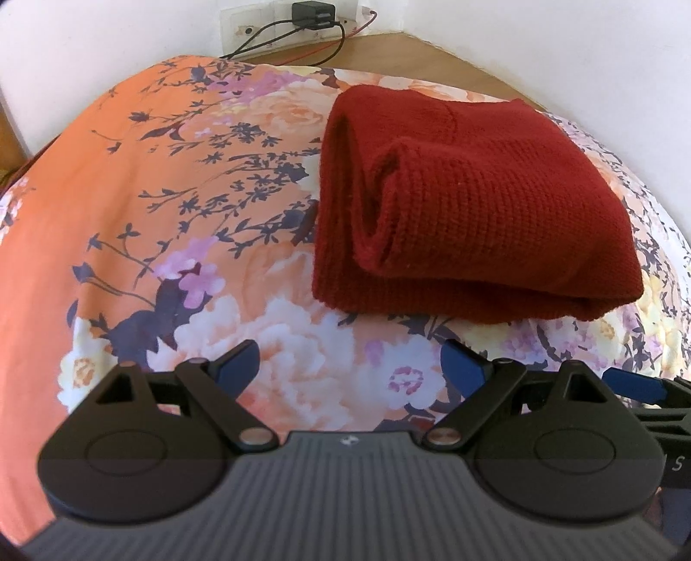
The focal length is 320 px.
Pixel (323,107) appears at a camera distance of 33.7 cm.
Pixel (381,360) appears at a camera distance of 19.4 cm.
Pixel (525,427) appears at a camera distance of 5.7 cm.
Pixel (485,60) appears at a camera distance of 50.5 cm.
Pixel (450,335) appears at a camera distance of 20.9 cm.
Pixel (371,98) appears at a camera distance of 20.4 cm.
